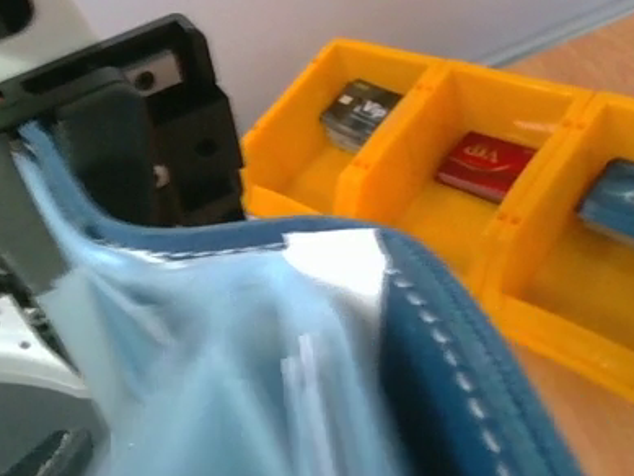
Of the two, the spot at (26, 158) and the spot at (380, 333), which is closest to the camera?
the spot at (380, 333)
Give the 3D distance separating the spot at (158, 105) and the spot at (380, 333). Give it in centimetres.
10.9 centimetres
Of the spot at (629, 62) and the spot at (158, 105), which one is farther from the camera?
the spot at (629, 62)
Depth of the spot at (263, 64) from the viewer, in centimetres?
64.3 centimetres
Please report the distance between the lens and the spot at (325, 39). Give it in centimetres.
63.9 centimetres
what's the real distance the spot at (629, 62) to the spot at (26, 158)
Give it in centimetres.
57.3 centimetres
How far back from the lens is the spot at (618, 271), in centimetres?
47.4 centimetres
